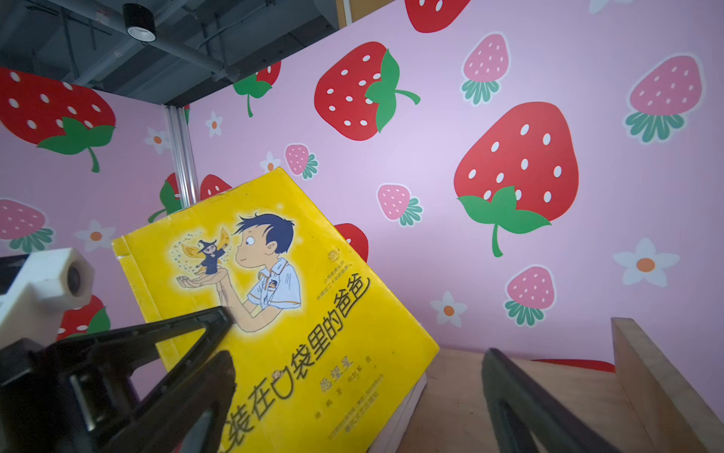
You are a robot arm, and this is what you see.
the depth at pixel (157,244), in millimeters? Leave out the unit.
192
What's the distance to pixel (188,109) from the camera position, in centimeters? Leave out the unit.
69.9
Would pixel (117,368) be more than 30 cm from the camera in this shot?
no
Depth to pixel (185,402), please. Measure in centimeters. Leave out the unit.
7.0
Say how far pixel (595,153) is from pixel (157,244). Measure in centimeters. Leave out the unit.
52.6
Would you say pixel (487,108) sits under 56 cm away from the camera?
yes
